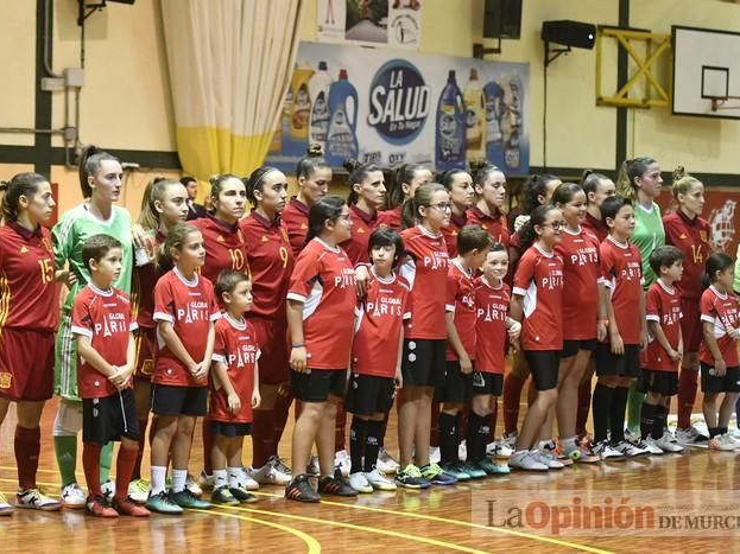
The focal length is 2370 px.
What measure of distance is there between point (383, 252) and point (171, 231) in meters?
1.33

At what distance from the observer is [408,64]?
27.5 m

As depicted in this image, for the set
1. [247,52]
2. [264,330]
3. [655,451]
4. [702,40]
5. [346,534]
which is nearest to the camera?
[346,534]

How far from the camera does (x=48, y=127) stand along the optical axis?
23556 mm

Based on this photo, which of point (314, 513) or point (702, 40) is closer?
point (314, 513)

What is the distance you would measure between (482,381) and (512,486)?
2.65ft

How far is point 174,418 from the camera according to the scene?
11504 millimetres

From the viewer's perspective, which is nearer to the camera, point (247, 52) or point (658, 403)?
point (658, 403)

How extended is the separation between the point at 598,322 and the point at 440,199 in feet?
6.09

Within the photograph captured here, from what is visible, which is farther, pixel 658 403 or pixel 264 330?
pixel 658 403

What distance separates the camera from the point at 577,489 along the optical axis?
1281 cm

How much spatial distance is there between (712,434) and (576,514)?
13.8ft

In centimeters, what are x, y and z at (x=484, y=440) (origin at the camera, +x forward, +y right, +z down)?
(1351, 65, 93)

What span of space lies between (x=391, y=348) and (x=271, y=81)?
41.3 ft

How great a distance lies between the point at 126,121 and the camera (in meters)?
24.3

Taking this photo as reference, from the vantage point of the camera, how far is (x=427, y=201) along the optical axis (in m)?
13.0

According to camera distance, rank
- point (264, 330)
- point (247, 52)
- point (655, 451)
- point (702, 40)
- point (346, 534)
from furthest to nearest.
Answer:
point (702, 40) > point (247, 52) > point (655, 451) > point (264, 330) > point (346, 534)

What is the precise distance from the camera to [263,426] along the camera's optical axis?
42.1 feet

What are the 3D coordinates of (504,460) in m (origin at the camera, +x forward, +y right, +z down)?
(14.40, 0.82, 1.12)

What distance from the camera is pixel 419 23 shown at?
91.0ft

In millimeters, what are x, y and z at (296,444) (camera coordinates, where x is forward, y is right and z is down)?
(12076, -375, 854)

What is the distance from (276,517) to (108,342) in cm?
115

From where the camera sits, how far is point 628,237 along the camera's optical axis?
1533 cm
